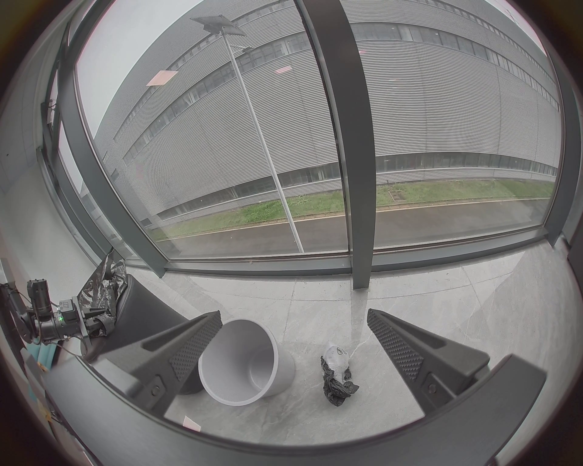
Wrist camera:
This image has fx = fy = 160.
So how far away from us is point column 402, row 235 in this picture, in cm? Around 59.0 cm
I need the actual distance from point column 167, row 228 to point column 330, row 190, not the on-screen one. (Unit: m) Around 1.011 m
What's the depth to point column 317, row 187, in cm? Around 53.7 cm
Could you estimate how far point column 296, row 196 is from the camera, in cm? Around 57.7 cm
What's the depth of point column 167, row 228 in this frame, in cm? Around 86.1 cm
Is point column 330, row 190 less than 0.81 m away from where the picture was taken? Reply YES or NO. YES
